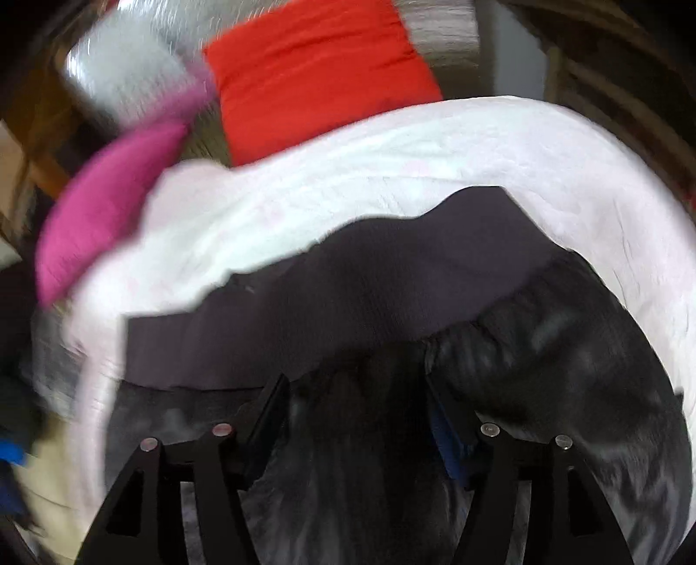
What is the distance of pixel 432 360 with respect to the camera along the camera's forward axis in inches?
4.56

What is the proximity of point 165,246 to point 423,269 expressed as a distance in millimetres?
347

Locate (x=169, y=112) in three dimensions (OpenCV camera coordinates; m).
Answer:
(-0.506, -0.532, 0.458)

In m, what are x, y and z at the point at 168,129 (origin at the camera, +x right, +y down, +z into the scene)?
(-0.391, -0.373, 0.371)

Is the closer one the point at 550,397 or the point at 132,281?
the point at 550,397

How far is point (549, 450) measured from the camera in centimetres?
5.2

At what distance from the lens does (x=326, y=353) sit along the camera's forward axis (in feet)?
0.433

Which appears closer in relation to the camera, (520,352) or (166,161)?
(520,352)

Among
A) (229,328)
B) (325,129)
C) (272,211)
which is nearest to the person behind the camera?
(229,328)

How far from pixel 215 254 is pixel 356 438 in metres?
0.239

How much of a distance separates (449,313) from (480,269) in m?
0.031

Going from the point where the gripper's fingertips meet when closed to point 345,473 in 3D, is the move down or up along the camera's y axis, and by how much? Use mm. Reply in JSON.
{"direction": "down", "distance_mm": 31}

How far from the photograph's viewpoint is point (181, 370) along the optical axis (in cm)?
15.9

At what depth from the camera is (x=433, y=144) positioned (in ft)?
0.742

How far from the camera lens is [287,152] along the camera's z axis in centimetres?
30.1

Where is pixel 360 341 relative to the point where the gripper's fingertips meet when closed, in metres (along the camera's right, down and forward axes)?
(0.003, -0.019, 0.001)

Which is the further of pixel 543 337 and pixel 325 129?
pixel 325 129

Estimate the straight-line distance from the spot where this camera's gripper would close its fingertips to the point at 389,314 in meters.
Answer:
0.036

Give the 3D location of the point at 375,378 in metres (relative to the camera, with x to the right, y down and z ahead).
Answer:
(0.010, 0.033, 0.117)

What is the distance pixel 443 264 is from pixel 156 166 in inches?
20.27

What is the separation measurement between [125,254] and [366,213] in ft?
1.236

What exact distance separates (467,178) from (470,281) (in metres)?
0.118

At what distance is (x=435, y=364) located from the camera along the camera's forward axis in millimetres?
114

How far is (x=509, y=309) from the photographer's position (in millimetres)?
115

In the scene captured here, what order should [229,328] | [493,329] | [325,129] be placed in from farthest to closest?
[325,129] → [229,328] → [493,329]

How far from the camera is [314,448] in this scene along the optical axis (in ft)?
0.338

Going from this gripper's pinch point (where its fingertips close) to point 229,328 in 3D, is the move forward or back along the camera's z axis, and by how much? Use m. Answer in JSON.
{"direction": "forward", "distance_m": 0.031}
